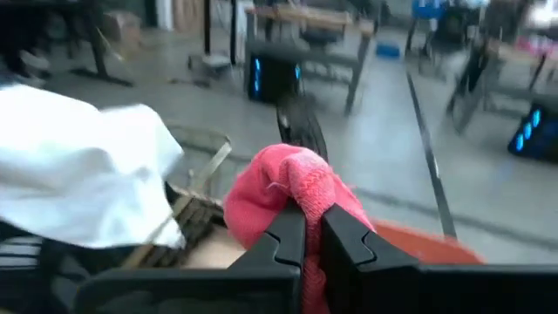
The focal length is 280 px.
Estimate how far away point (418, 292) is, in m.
0.04
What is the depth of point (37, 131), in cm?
21.5
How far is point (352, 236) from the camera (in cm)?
7.1
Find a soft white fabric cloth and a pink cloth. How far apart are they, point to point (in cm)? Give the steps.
Soft white fabric cloth: pixel (88, 158), depth ≈ 22.0 cm
Pink cloth: pixel (288, 173), depth ≈ 9.8 cm
Gap in the image plane ≈ 15.5 cm
Depth gap = 22.0 - 9.8 = 12.2 cm
Total distance = √(gap in the image plane² + depth gap²) = √(15.5² + 12.2²) = 19.7 cm
